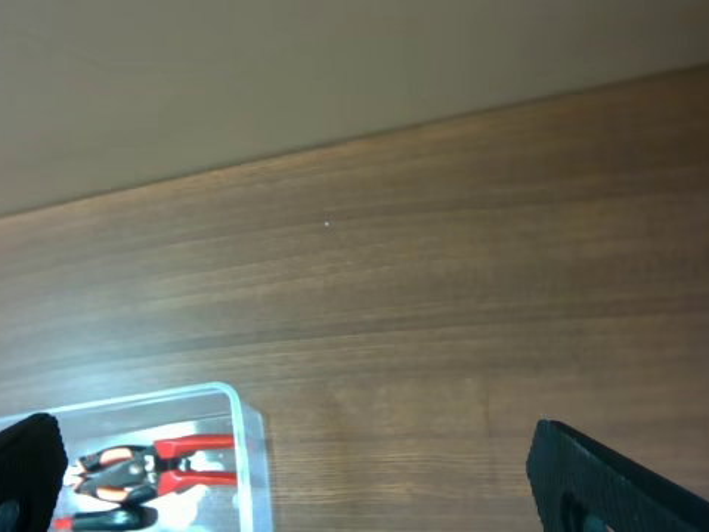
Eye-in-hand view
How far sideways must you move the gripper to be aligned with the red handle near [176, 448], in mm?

117 mm left, more or less.

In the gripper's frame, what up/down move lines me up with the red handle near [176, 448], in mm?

It's 282 mm down in the gripper's frame.

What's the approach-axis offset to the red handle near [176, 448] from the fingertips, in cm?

27.3 cm in the pointing direction.

